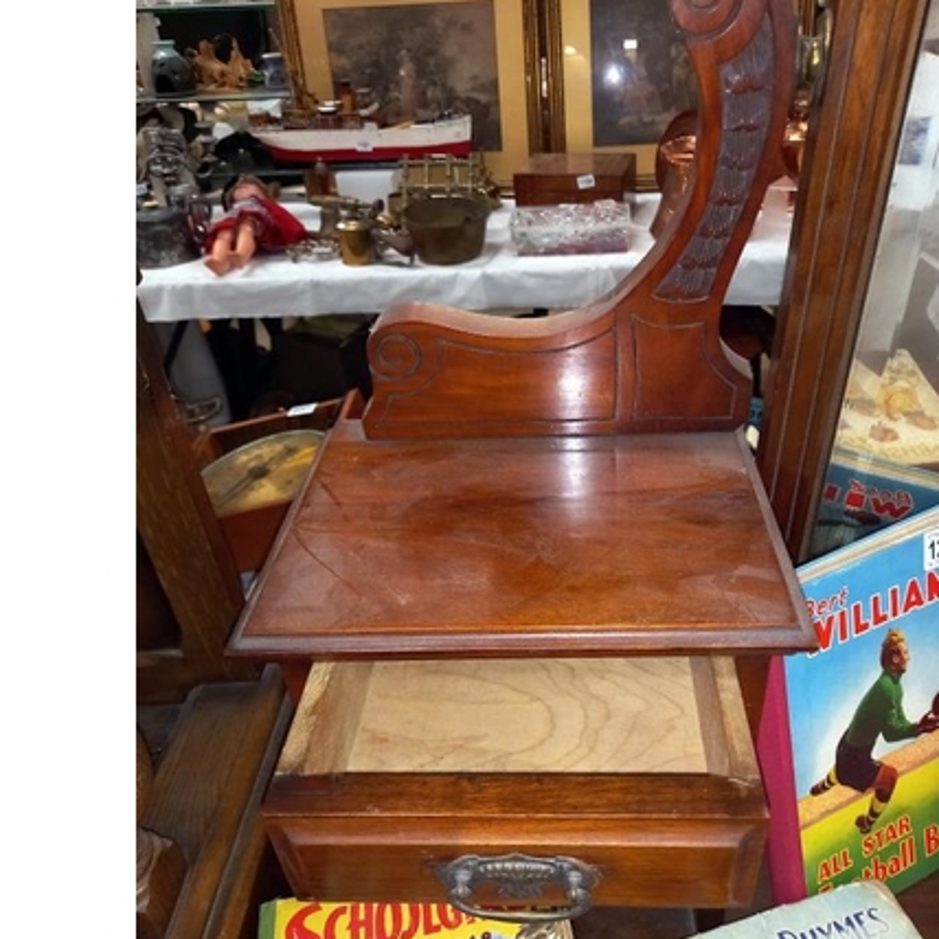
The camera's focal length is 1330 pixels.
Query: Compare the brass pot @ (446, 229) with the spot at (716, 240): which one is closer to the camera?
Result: the spot at (716, 240)
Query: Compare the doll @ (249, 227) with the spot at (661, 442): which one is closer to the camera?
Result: the spot at (661, 442)
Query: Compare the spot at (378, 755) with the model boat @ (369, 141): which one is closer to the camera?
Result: the spot at (378, 755)
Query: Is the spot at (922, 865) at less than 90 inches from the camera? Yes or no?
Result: yes
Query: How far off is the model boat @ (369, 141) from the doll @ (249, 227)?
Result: approx. 42.7 centimetres
